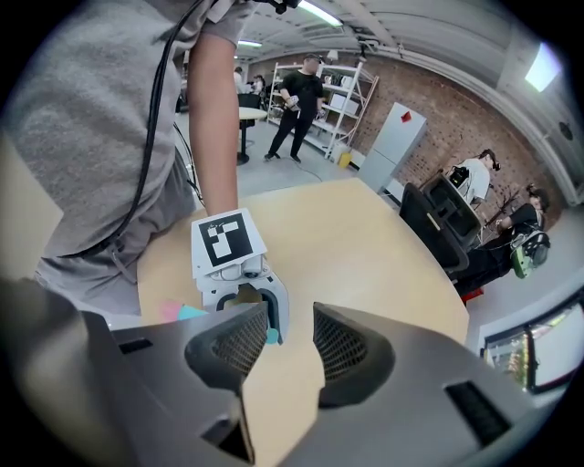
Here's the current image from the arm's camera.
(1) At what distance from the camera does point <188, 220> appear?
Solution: about 35 cm
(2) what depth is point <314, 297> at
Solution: about 31 cm
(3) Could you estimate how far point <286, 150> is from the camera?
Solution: about 258 cm
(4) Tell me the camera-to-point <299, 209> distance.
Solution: about 46 cm
